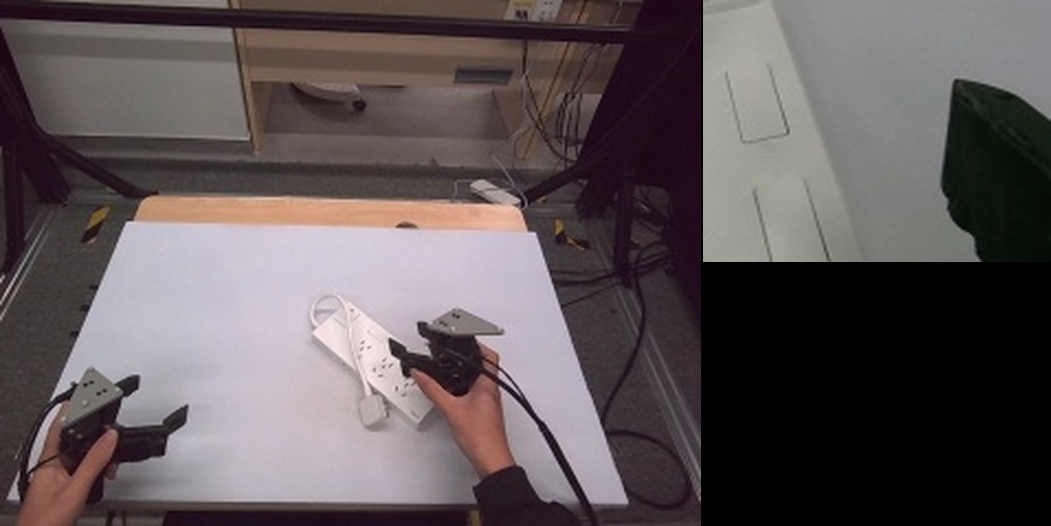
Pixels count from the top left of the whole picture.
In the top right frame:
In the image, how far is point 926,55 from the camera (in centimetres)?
21.2

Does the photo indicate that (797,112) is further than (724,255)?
Yes

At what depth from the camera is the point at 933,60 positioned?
8.30 inches

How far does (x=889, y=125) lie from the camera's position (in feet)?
0.62

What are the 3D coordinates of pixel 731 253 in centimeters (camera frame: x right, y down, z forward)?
(-3.6, 3.0, 13.0)

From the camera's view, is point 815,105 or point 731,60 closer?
point 731,60

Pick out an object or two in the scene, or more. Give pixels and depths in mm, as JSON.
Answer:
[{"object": "white plastic power strip", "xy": [738, 196], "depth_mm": 139}]

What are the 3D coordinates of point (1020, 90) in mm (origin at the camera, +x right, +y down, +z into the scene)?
(50, -15, 206)

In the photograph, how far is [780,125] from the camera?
6.09 inches

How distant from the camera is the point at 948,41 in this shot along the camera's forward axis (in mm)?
218

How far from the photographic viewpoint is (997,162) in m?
0.09

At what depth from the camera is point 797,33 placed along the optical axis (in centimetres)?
21.3

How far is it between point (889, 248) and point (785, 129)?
1.81 inches

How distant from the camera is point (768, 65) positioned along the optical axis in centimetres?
16.7

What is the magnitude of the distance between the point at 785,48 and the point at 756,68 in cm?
1.3

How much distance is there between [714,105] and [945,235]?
79 mm

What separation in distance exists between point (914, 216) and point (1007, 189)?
0.09 meters

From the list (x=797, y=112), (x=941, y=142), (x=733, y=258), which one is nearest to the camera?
(x=733, y=258)
